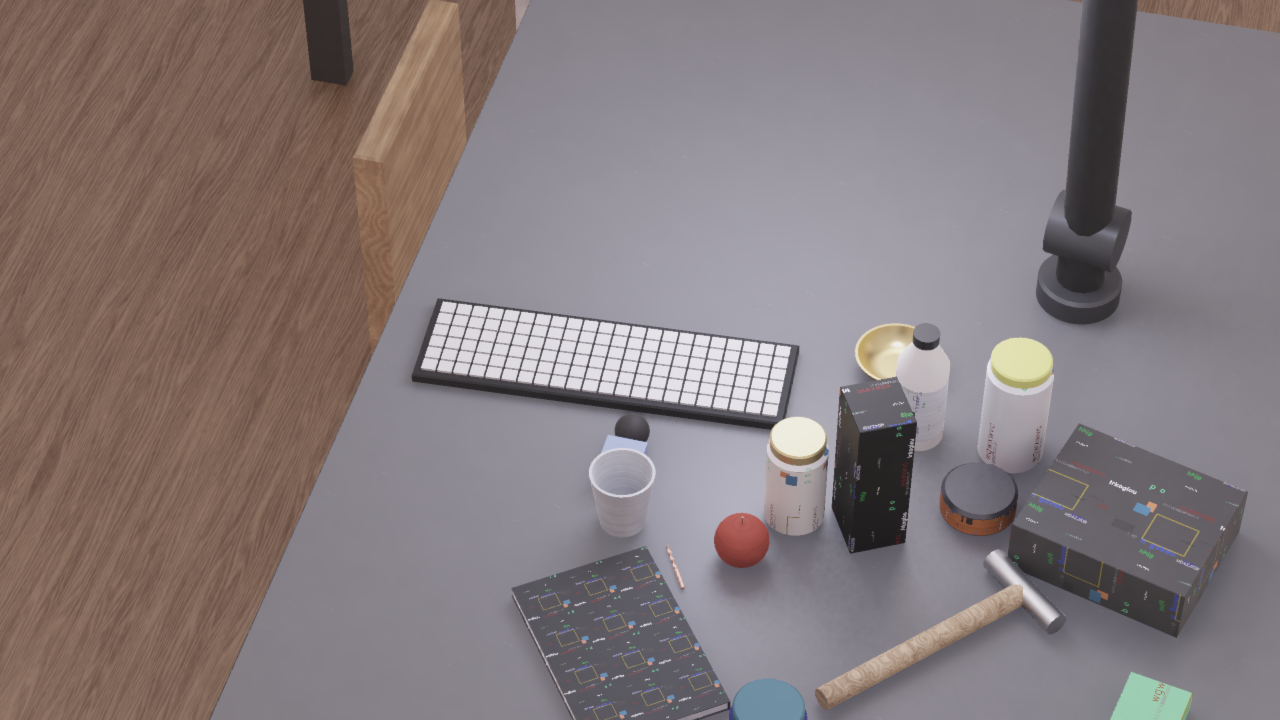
The 3D distance between the jar @ column 796, row 476 and the ball @ column 632, row 427 comes to 0.23 m.
The ball @ column 632, row 427 is at a depth of 3.25 m.
Pixel column 853, row 426 sits 3.05 m from the camera.
Along the camera's viewing axis, pixel column 849, row 649 is 3.08 m out.
As far as I can tell, pixel column 126, row 669 is 4.06 m from the camera.
The camera depth at the hammer @ column 950, row 630 is 3.07 m.
The distance of the box @ column 1127, row 529 from the hammer @ column 950, row 630 is about 0.22 m.
